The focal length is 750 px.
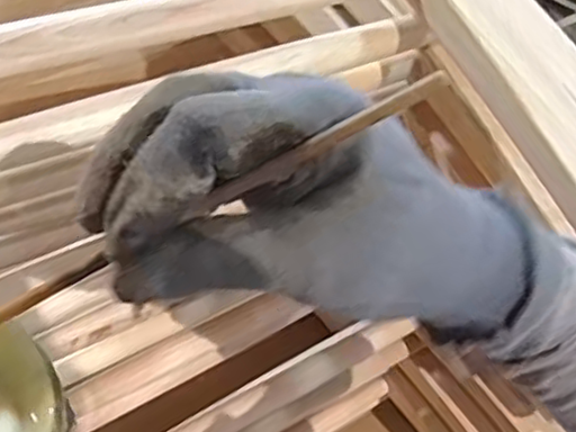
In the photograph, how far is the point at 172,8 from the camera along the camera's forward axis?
15.39 inches

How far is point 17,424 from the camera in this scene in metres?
0.240

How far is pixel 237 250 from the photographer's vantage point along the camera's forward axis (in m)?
0.212

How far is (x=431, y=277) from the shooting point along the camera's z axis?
0.220 m

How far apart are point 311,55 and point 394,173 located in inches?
9.34

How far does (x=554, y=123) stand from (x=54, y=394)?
0.277 metres

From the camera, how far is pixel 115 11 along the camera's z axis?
0.380m

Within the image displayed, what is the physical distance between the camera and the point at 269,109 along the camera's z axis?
19.8cm

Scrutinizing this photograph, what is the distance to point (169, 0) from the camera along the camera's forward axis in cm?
39.3

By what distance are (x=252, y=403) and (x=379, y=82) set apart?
27.5 cm

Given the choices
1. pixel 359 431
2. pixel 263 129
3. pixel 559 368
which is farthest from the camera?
pixel 359 431

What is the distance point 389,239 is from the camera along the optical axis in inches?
8.43

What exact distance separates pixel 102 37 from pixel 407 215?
8.88 inches

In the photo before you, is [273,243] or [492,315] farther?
[492,315]

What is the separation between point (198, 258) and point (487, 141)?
11.53 inches

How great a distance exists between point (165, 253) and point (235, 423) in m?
0.407

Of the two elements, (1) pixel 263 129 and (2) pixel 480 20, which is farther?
(2) pixel 480 20

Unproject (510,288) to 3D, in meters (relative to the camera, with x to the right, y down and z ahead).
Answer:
(0.069, 0.022, 0.237)

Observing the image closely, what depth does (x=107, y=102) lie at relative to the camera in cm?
40.0

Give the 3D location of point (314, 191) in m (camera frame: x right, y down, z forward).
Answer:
(0.007, -0.007, 0.211)

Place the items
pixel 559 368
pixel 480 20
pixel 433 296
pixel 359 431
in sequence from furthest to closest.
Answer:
pixel 359 431
pixel 480 20
pixel 559 368
pixel 433 296

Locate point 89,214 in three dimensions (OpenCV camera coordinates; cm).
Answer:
(-5.8, 0.0, 21.8)

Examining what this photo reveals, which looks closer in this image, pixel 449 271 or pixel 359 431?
pixel 449 271
